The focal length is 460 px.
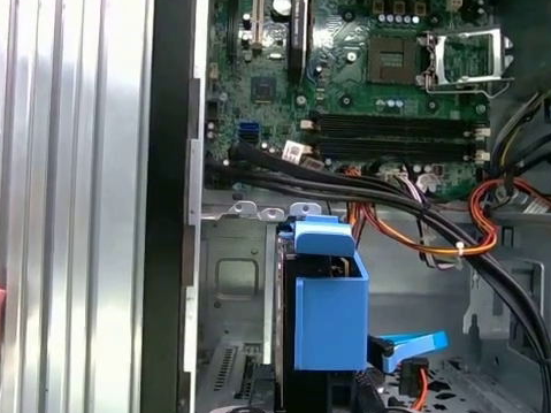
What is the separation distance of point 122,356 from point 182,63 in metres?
0.279

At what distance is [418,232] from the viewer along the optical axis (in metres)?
0.398

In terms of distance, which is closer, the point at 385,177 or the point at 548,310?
the point at 548,310

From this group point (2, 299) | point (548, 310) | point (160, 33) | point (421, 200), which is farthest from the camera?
point (2, 299)

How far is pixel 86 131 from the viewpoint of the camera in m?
0.403

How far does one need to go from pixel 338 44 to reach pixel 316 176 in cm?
14.1

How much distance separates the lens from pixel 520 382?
0.330m

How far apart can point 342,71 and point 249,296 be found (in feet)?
0.688

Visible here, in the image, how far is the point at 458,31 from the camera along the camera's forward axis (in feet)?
1.255

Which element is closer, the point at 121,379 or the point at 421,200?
the point at 421,200

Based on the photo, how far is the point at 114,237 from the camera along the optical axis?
15.83 inches

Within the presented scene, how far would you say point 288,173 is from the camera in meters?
0.317

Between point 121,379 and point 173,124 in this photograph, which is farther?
point 121,379

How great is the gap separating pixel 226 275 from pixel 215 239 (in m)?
0.032

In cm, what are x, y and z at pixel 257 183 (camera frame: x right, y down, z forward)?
(-1.3, -1.6, 32.5)

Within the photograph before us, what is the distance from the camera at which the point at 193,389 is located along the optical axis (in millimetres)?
237

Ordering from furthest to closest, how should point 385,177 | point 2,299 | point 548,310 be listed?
point 2,299
point 385,177
point 548,310

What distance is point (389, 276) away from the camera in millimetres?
405

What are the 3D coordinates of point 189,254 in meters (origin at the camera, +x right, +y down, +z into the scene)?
(-0.044, 0.025, 0.235)

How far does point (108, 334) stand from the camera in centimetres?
40.2

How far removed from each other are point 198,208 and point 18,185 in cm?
24.9

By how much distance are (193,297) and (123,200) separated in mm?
195

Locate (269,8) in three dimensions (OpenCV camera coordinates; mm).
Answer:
(-5, -169, 386)
